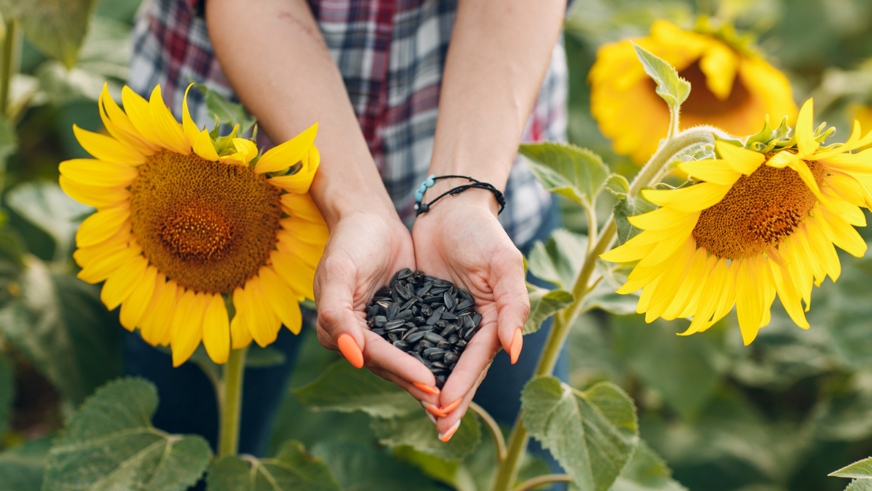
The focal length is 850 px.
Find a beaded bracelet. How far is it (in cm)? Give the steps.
Pixel: (453, 192)
Edges: (415, 194), (500, 190)
Size in pixels = sqrt((500 - 415)^2 + (194 - 190)^2) = 85 px
Real size ≈ 6.3 cm
Depth = focal length * real size / size in pixels = 850 * 6.3 / 85 = 63.0 cm
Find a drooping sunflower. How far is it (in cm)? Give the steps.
Pixel: (194, 227)
Edges: (73, 127), (301, 319)
Size in pixels = sqrt((301 - 73)^2 + (319 - 127)^2) = 298 px
Real size ≈ 21.2 cm
Depth = focal length * real size / size in pixels = 850 * 21.2 / 298 = 60.5 cm
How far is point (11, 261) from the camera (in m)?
0.86
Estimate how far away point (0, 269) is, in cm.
84.7
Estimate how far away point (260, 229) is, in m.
0.61
